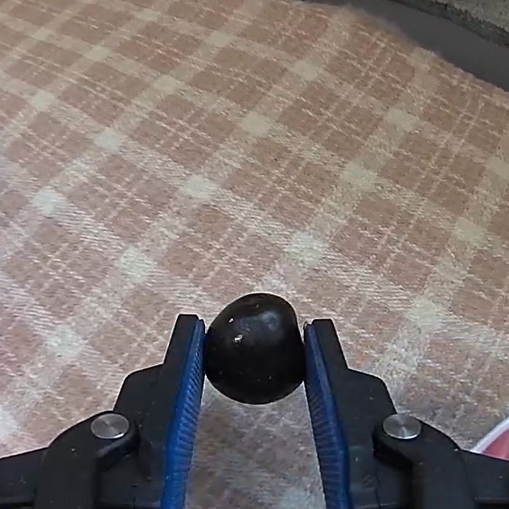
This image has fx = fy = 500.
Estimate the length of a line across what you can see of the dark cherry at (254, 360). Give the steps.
True span ≈ 2.8 cm
Edge pixels: (248, 294), (259, 404)
Apparent span = √((259 − 248)² + (404 − 294)²) = 111 px
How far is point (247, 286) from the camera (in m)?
0.171
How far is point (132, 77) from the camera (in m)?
0.228
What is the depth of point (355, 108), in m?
0.211
